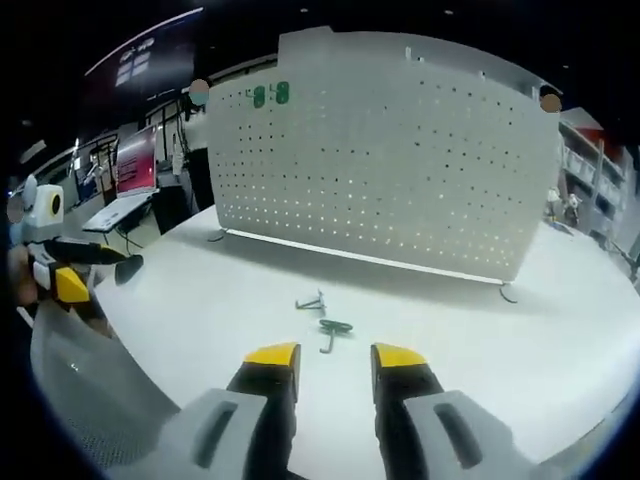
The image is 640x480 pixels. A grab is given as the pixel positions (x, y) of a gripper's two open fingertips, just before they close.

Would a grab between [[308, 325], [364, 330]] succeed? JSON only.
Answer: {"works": true}

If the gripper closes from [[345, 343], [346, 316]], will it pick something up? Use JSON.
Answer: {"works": true}

